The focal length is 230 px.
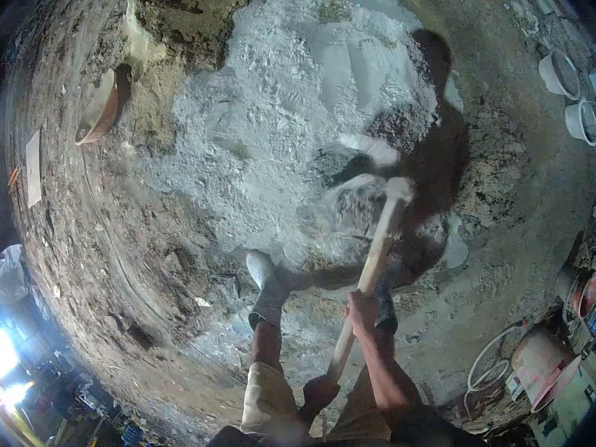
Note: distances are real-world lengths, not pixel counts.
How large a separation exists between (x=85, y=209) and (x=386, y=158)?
161.8 centimetres

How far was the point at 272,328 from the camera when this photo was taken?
688 mm

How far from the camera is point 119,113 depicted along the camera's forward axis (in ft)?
2.570

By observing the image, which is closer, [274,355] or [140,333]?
[274,355]

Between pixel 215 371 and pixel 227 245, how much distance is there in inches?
35.40

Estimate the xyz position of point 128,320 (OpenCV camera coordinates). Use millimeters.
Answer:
(-1114, 646, 1103)

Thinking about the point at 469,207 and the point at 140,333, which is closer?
the point at 469,207

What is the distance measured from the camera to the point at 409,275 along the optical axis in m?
0.864

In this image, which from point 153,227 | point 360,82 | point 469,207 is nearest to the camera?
point 360,82

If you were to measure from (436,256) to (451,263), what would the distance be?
0.335 feet

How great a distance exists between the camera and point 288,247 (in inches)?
33.15

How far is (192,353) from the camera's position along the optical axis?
1.120 m

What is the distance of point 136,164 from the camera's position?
871 mm

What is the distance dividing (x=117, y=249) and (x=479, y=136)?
1.841 m

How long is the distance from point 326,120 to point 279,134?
0.151 m

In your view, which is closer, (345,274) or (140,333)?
(345,274)

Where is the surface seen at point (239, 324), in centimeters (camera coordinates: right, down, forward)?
(-28.3, 49.8, 102.6)

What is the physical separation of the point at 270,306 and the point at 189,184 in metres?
0.564

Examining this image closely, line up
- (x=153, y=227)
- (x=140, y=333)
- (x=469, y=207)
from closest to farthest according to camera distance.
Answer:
(x=469, y=207), (x=153, y=227), (x=140, y=333)

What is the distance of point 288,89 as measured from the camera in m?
0.606

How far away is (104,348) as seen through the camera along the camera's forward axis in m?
1.270

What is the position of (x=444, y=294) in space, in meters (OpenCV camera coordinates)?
(0.687, 0.334, 0.881)

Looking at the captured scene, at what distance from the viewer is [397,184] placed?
0.470m
